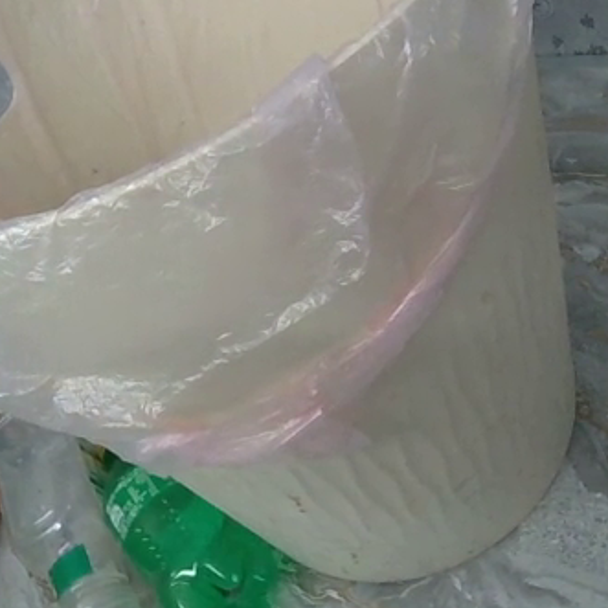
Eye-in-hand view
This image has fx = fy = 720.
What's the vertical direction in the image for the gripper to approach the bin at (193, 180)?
up
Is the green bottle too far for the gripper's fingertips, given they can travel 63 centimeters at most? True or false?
false
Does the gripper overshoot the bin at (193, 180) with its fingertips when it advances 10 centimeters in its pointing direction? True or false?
true
